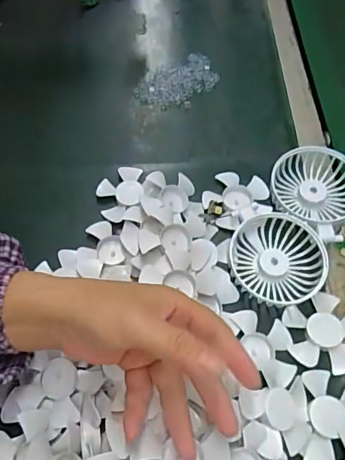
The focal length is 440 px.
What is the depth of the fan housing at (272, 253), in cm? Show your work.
Opposite edges: (228, 259), (328, 259)
True span ≈ 9.5 cm
Apparent span = 328 - 228 = 100 px
Distance from the camera = focal length * true span / apparent span = 440 * 9.5 / 100 = 41.8 cm
